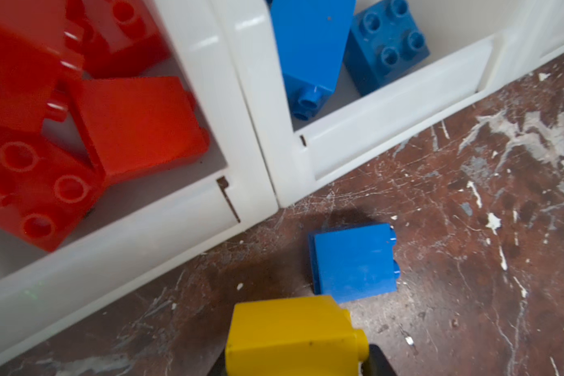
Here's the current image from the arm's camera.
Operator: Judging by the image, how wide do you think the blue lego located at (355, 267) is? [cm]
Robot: 4.0 centimeters.
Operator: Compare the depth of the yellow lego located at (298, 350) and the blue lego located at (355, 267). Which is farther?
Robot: The blue lego.
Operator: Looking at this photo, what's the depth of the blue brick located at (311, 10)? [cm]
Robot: 10.7 centimeters.
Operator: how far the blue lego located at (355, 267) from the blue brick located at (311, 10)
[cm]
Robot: 10.4 centimeters.
